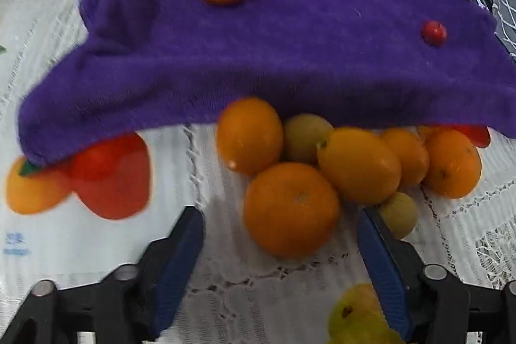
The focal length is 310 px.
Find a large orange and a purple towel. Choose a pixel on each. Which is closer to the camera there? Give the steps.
Large orange: pixel (291, 209), depth ≈ 11.3 cm
Purple towel: pixel (286, 48), depth ≈ 19.7 cm
Comparison: 11.3 < 19.7
Answer: large orange
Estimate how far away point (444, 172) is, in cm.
14.7
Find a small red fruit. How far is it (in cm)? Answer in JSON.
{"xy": [434, 33], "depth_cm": 23.7}
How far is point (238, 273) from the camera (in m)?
0.12
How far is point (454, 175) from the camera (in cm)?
14.5
